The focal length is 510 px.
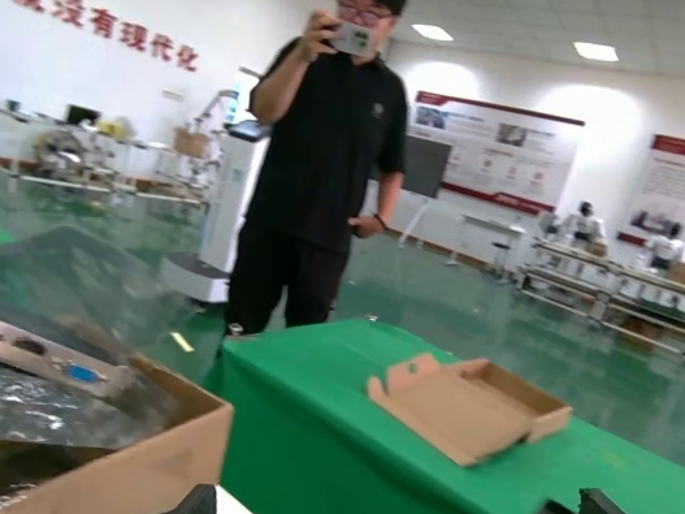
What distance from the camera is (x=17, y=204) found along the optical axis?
441.3 cm

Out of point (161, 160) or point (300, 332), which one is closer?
point (300, 332)

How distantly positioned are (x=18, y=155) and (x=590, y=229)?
6.735 metres

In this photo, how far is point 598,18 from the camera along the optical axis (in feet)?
19.709

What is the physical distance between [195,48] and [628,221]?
6.349 m

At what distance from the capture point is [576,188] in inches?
293.09

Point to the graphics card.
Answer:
(33, 351)

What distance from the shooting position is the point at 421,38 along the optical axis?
8.634 meters

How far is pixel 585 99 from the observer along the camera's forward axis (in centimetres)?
741.0

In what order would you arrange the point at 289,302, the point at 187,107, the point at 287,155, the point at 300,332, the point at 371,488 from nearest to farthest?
the point at 371,488 → the point at 300,332 → the point at 287,155 → the point at 289,302 → the point at 187,107

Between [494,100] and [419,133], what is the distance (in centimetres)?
133.7

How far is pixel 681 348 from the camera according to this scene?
5.945 m

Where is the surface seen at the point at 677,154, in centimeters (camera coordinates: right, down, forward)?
(459.3, -141.2, 678.3)

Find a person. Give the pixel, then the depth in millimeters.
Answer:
(319,160), 1661 millimeters

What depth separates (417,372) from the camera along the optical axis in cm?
108.3

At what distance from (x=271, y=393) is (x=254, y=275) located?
87.2 cm

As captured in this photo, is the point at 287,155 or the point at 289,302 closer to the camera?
the point at 287,155

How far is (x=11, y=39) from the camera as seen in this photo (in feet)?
17.380

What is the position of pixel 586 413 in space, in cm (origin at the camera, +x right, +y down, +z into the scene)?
(170.3, 108.7, 341.1)
